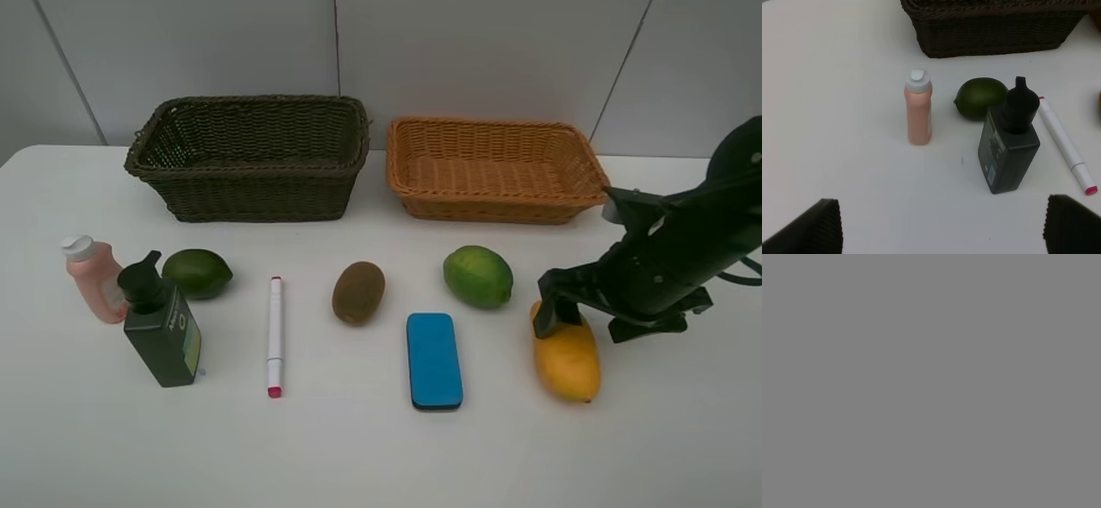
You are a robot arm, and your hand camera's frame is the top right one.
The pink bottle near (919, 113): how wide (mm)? 28 millimeters
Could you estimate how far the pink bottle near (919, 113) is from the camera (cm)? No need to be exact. 38 centimeters
